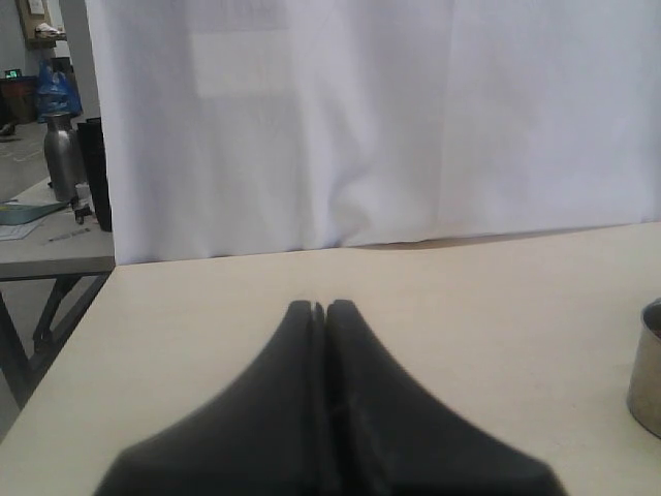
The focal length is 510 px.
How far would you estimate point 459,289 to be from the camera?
0.538 meters

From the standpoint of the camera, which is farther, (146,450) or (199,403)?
(199,403)

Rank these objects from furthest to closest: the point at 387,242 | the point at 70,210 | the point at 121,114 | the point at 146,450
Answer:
the point at 70,210 > the point at 387,242 > the point at 121,114 > the point at 146,450

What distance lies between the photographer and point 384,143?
591mm

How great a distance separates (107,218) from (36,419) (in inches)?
14.87

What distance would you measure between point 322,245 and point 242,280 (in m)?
0.117

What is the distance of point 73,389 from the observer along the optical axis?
0.403 metres

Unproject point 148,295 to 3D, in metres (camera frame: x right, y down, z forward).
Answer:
(-0.190, 0.074, 0.539)

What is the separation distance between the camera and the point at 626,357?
1.406 ft

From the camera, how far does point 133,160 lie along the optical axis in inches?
22.21

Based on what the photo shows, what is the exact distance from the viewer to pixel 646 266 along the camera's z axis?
1.915 ft

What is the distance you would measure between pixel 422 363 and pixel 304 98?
306 millimetres

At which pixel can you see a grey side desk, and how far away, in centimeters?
(46,251), 67.1 centimeters

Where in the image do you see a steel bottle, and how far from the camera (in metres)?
(59,154), 0.798 metres

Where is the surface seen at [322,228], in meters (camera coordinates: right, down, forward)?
(-0.007, 0.005, 0.623)

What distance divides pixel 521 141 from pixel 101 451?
535 millimetres

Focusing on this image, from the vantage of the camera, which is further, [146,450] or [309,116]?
[309,116]

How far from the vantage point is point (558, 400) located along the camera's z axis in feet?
1.251

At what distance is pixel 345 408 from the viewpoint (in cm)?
7.5
